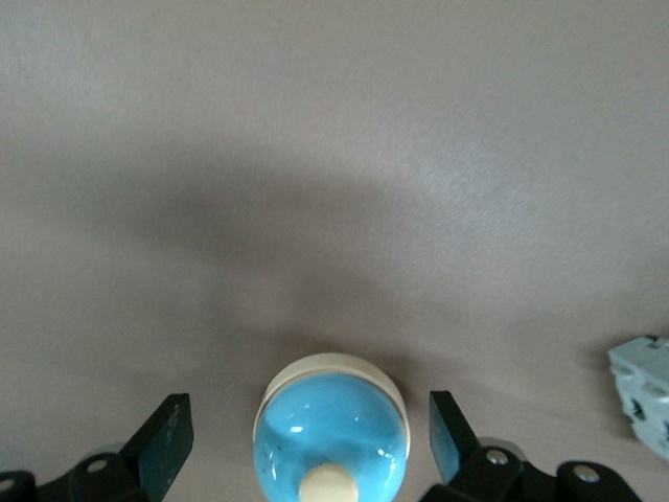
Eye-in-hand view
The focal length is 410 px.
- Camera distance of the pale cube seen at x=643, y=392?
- 14.9 centimetres
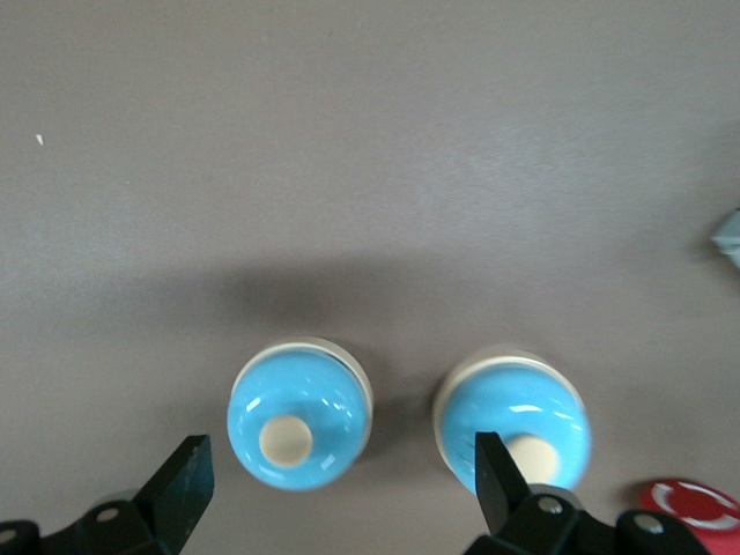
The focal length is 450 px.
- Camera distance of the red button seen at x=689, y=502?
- 18.6 centimetres
